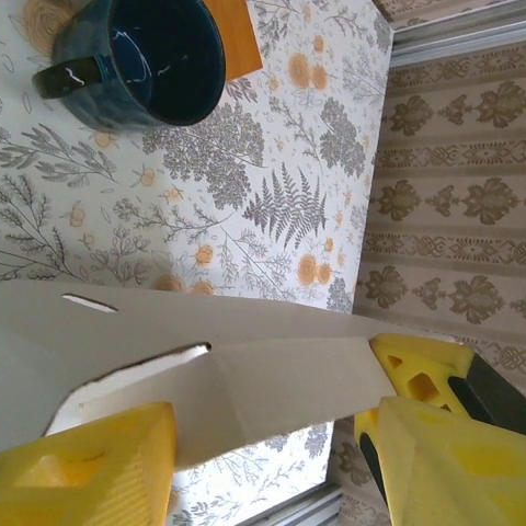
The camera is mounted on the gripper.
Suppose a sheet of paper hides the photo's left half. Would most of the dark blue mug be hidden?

yes

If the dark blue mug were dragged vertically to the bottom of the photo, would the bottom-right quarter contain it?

no

